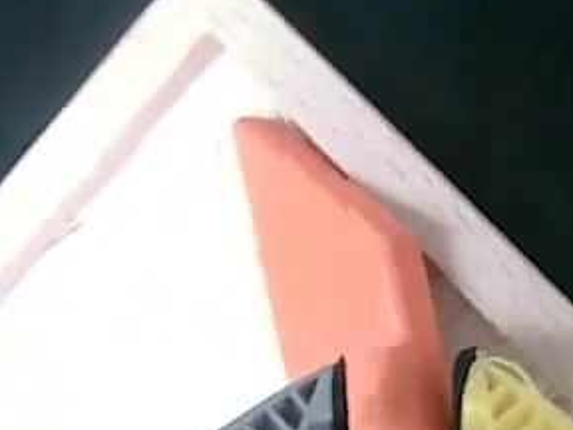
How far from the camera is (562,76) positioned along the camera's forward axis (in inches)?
5.16

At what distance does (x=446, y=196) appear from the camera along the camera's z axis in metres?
0.135

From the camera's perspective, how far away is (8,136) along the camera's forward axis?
0.158m

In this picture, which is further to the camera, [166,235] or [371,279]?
[166,235]

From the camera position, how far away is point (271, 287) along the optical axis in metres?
0.142

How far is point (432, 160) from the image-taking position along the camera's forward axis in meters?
0.137

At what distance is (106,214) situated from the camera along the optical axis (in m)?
0.153

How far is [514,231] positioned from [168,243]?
0.056m

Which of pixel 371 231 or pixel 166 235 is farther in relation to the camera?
pixel 166 235

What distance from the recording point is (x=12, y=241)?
0.508 feet

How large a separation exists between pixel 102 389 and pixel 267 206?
0.140 feet

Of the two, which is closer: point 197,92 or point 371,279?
point 371,279

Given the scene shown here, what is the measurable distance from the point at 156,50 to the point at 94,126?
0.051 feet

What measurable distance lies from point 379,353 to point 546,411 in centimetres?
2.5

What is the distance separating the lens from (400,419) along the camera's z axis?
12.3 centimetres

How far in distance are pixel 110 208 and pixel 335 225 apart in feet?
0.138

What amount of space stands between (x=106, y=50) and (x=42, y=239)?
0.033m

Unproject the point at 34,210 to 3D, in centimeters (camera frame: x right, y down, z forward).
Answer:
(-4.0, -0.1, 15.3)

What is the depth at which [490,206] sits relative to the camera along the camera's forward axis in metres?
0.135

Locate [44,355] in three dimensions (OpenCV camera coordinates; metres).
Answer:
(-0.040, 0.023, 0.156)

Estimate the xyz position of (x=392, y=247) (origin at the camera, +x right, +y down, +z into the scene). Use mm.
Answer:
(15, 5, 126)
